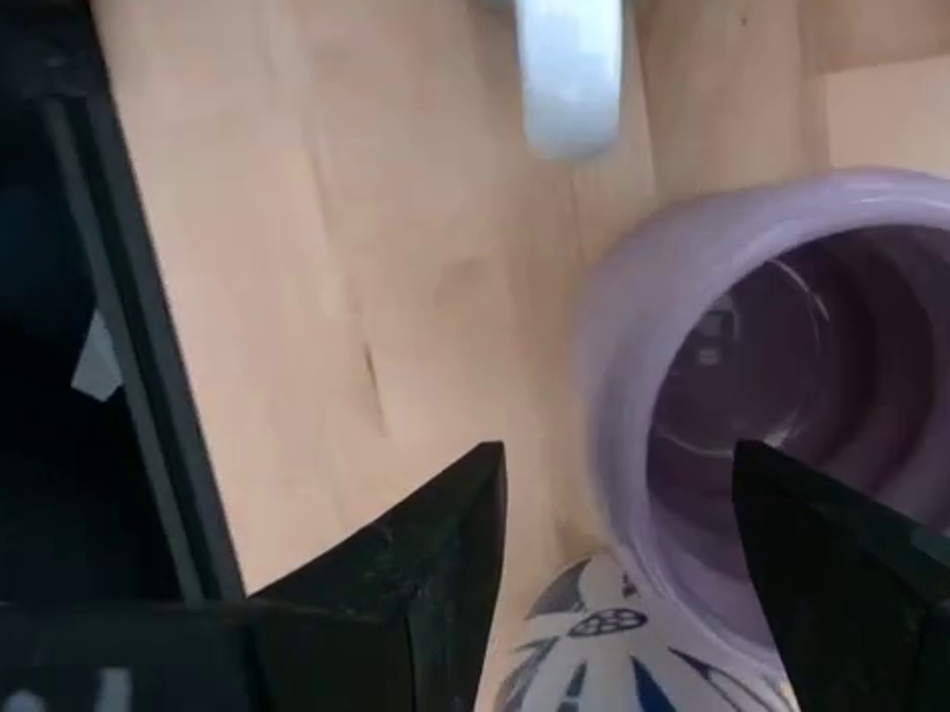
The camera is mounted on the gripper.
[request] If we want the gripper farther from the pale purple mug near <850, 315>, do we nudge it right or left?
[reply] left
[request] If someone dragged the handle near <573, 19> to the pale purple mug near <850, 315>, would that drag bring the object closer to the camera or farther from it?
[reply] farther
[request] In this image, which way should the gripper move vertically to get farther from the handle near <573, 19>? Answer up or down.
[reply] down
